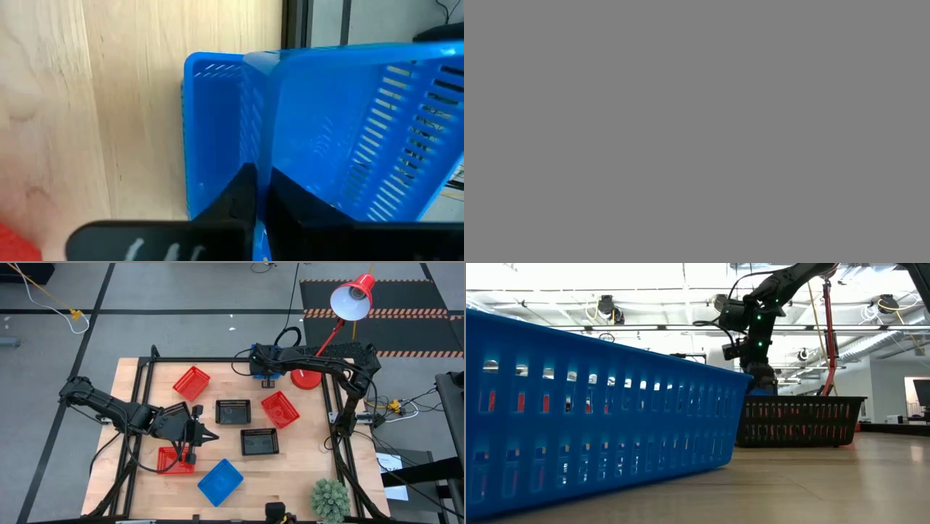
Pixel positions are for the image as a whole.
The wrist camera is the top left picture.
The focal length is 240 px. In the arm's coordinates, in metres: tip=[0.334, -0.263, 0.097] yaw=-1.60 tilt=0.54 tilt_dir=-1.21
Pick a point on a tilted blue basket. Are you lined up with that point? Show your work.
Tilted blue basket: at (362, 138)
Going straight down, the gripper lands at: (196, 141)
Error right in the image: about 0.101 m
Error up in the image: about 0.005 m
Image right, in the arm's axes = (cos(yaw), sin(yaw)) = (cos(-1.60), sin(-1.60)) = (-0.029, -1.000)
Image up, in the arm's axes = (-sin(yaw), cos(yaw)) = (1.000, -0.029)
Move = error right * image right + error up * image up = 0.101 * (-0.029, -1.000) + 0.005 * (1.000, -0.029) = (0.002, -0.101) m
Target = tip + move = (0.334, -0.263) + (0.002, -0.101) = (0.336, -0.364) m
Length of the move = sqrt(0.002^2 + (-0.101)^2) = 0.101 m
Lined up (within 0.02 m)? 0.101 >= 0.02, so no
